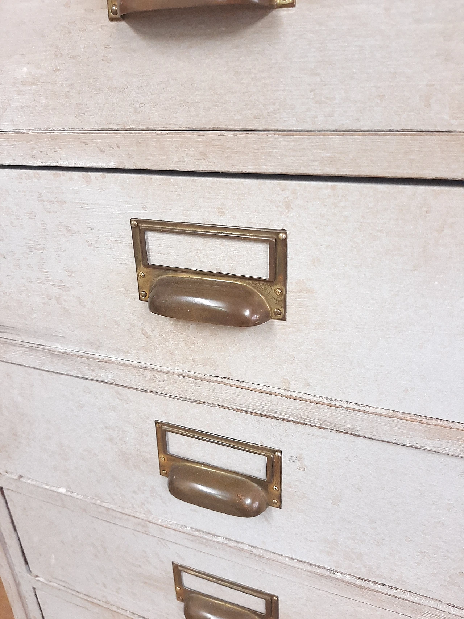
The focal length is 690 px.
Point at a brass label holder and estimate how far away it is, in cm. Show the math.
Position in the image: (254, 283)
Edge pixels: (134, 246), (285, 273)
Span in the image = sqrt((285 - 134)^2 + (273 - 246)^2) = 153 px
Actual span ≈ 8.6 cm
Depth = focal length * actual span / span in the image = 690 * 8.6 / 153 = 38.8 cm
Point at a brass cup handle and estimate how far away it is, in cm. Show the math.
Position in the image: (212, 285)
Edge pixels: (135, 266), (285, 291)
Span in the image = sqrt((285 - 135)^2 + (291 - 266)^2) = 152 px
Actual span ≈ 8.5 cm
Depth = focal length * actual span / span in the image = 690 * 8.5 / 152 = 38.6 cm
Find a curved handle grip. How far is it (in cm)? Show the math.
Position in the image: (208, 301)
Edge pixels: (149, 293), (269, 310)
Span in the image = sqrt((269 - 149)^2 + (310 - 293)^2) = 121 px
Actual span ≈ 6.8 cm
Depth = focal length * actual span / span in the image = 690 * 6.8 / 121 = 38.8 cm
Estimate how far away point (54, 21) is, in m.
0.375
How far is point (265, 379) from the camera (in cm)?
41.4
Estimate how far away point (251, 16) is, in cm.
34.0
